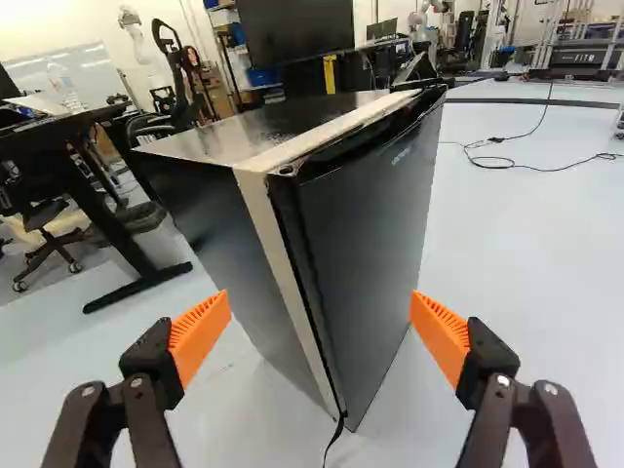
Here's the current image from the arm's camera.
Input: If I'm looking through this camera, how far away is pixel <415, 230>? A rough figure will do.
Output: 58 cm
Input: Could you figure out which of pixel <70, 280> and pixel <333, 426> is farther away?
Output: Pixel <70, 280>
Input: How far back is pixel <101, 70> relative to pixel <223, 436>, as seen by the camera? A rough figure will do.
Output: 242 cm
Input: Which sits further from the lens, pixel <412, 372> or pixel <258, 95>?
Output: Pixel <258, 95>
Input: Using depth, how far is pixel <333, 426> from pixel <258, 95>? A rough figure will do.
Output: 535 cm
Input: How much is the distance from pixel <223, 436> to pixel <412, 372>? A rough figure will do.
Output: 63 cm
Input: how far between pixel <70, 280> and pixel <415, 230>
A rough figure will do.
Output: 208 cm
